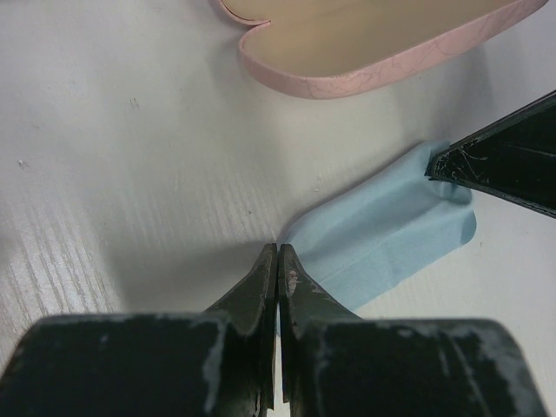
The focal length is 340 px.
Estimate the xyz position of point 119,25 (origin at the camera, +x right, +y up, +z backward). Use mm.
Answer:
(-62, 69, -127)

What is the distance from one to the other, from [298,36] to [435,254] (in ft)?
0.45

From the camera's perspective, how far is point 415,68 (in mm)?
123

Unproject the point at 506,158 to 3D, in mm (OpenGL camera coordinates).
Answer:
(104, 23, -156)

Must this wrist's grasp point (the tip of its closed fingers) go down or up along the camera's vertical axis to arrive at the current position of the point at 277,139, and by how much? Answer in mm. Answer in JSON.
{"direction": "up", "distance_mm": 50}

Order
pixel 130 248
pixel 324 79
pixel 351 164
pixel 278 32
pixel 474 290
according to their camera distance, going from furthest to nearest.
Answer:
pixel 474 290 → pixel 351 164 → pixel 278 32 → pixel 130 248 → pixel 324 79

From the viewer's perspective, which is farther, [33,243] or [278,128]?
[278,128]

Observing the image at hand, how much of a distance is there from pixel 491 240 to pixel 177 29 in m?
0.21

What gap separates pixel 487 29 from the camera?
13.8 cm

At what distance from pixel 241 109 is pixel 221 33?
33 mm

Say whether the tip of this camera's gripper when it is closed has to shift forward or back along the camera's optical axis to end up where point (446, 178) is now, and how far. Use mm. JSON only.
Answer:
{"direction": "forward", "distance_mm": 28}

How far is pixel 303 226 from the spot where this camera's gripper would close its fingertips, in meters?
0.02

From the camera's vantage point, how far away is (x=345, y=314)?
0.253 ft

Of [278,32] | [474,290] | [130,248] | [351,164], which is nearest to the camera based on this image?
[130,248]

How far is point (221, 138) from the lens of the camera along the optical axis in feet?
0.47

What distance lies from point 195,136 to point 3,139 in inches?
2.52

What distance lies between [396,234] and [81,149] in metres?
0.14

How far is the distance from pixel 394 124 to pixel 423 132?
0.02 m

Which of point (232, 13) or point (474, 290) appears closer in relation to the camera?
point (232, 13)

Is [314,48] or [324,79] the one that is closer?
[324,79]

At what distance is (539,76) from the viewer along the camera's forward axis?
0.23m

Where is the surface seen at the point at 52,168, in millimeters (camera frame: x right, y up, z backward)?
(-82, 14, -119)

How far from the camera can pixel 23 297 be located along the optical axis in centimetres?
11.5

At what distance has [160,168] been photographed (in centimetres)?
13.3

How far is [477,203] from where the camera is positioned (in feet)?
0.68

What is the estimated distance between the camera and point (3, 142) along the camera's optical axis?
0.11 metres

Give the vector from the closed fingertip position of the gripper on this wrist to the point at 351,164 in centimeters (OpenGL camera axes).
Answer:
(3.6, 4.1, -2.1)
